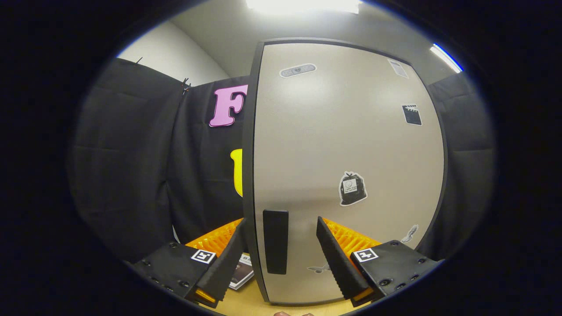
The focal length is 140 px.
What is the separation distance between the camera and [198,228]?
0.820 m

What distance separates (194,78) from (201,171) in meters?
1.159

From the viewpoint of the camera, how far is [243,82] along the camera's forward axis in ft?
2.955

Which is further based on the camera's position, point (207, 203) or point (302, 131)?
point (207, 203)

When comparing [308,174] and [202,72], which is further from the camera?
[202,72]

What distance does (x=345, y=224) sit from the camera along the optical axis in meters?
0.165

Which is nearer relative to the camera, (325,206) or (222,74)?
(325,206)

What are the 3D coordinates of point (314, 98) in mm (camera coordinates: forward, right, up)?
(187, 47, 107)

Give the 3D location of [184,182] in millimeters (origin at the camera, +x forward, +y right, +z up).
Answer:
(825, -705, -174)

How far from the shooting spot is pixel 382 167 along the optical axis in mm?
166

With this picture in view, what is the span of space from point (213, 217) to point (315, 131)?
979 millimetres

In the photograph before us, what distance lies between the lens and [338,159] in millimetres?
176

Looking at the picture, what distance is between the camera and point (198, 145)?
33.67 inches

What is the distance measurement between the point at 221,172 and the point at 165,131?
0.594m

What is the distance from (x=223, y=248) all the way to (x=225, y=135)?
0.903 metres

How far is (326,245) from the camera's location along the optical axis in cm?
10.7

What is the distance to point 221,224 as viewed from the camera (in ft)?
2.750
